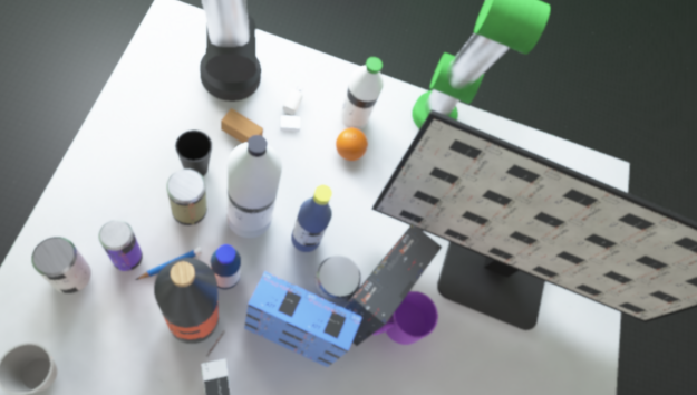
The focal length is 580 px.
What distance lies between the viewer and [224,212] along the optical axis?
115.3 centimetres

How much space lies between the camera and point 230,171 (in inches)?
36.66

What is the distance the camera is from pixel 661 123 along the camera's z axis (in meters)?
2.288

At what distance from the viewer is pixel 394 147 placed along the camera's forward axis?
128.2 centimetres

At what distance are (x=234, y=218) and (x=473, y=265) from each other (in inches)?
19.38

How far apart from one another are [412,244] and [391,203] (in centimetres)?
12.6

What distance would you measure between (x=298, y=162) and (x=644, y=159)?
5.183ft

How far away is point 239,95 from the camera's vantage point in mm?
1230

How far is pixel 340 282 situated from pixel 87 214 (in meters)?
0.486

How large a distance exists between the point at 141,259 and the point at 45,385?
24.8 cm

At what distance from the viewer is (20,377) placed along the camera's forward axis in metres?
0.974

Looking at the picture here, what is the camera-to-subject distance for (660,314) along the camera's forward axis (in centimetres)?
108.3

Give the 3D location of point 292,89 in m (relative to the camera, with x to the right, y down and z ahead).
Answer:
(-0.120, -0.232, 1.262)

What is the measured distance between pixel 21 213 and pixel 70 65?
1.682 feet

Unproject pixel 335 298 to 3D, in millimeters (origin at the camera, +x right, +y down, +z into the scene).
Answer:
(-25, 189, 1099)

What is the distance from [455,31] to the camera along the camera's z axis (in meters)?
2.263

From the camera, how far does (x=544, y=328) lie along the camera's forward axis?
1.186 meters

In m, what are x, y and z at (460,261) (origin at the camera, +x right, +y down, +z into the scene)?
(0.229, 0.132, 1.197)
